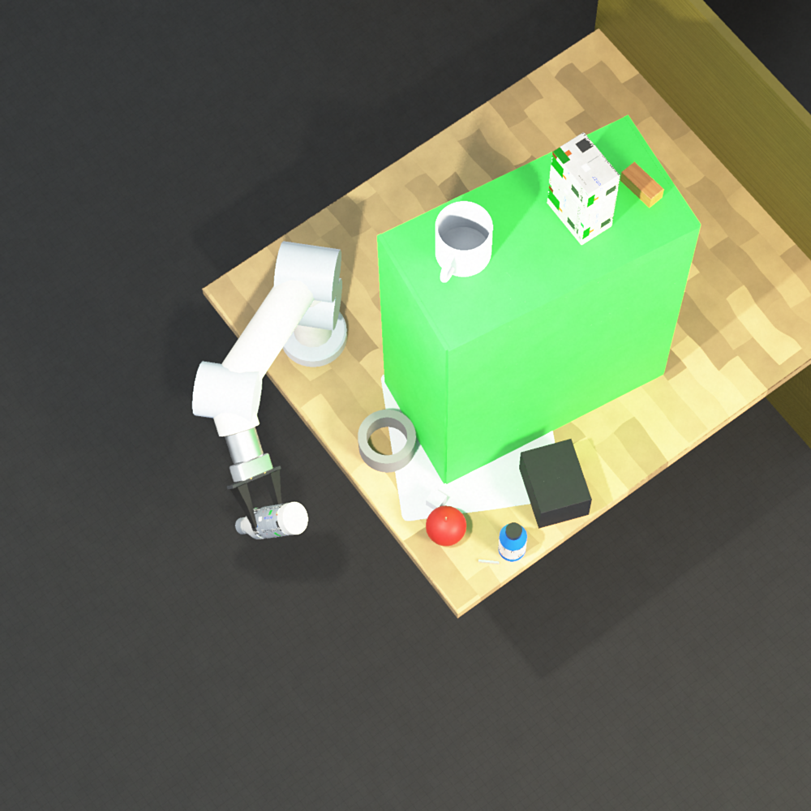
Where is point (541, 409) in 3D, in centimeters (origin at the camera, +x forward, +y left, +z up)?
(391.2, -24.7, -0.8)

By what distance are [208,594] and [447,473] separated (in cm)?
88.3

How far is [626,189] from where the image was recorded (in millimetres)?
3557

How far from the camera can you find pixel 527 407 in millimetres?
3864

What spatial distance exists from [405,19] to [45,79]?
2.859 feet

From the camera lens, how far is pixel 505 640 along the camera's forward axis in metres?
4.578

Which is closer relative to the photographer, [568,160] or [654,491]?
[568,160]

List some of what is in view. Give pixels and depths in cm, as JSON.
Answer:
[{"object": "bottle", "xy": [512, 542], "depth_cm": 387.2}]

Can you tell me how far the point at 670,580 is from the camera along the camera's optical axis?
182.09 inches

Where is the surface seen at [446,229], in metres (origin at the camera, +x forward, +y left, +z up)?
(3.514, -0.067, 0.288)

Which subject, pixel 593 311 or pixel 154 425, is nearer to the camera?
pixel 593 311

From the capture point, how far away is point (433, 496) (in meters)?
3.969

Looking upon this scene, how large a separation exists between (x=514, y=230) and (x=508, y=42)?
172.1 cm

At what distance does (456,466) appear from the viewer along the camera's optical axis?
155.46 inches

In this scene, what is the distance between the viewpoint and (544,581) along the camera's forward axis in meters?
4.627

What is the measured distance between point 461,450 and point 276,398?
3.272 ft

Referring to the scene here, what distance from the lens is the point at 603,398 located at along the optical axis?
4033 millimetres

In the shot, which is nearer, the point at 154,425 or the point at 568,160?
the point at 568,160
